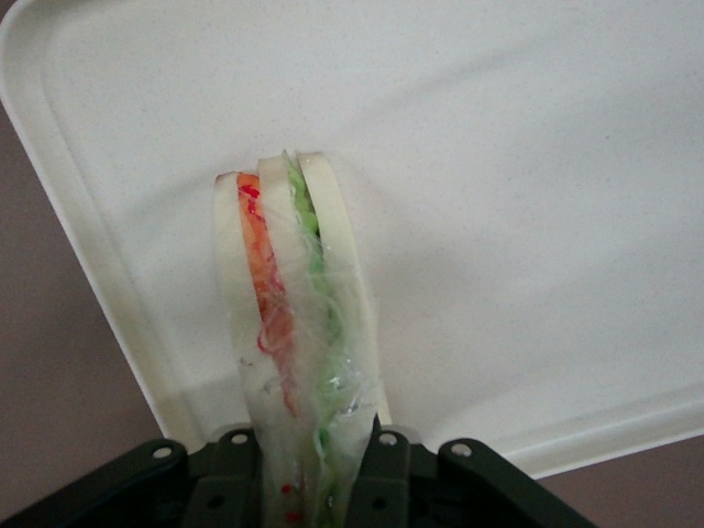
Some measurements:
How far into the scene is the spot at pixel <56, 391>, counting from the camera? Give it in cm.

Around 21.1 cm.

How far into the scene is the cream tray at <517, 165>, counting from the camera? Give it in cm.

Around 18.3 cm.

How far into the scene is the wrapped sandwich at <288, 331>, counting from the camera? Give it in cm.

Around 13.0 cm.

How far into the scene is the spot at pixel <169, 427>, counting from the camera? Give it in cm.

Around 20.8 cm.

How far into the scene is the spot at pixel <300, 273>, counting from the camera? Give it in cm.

Around 13.9 cm.

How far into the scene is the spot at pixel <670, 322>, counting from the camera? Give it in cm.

Around 19.9 cm.

